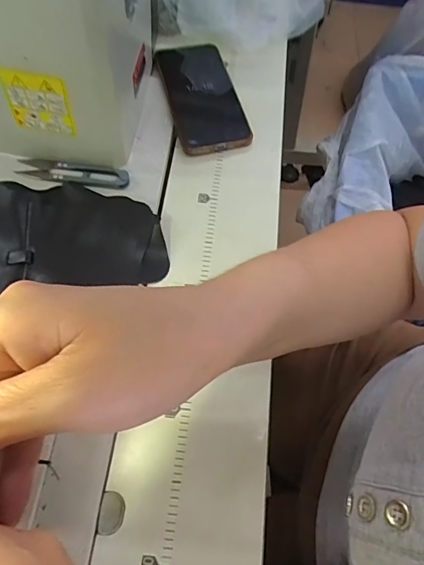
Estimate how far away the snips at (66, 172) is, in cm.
39.5
